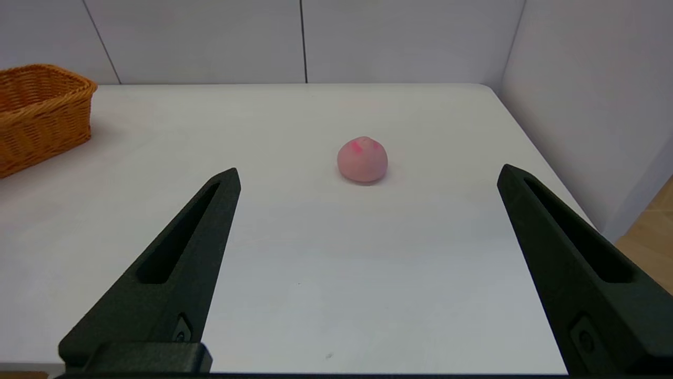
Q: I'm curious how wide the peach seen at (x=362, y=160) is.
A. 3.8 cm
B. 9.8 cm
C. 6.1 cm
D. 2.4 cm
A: C. 6.1 cm
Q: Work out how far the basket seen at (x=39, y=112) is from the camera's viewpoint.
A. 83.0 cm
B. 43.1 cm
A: B. 43.1 cm
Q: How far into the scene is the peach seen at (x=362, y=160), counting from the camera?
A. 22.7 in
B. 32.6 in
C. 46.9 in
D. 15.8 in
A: D. 15.8 in
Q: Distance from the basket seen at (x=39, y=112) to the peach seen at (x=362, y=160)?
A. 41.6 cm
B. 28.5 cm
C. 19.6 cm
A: A. 41.6 cm
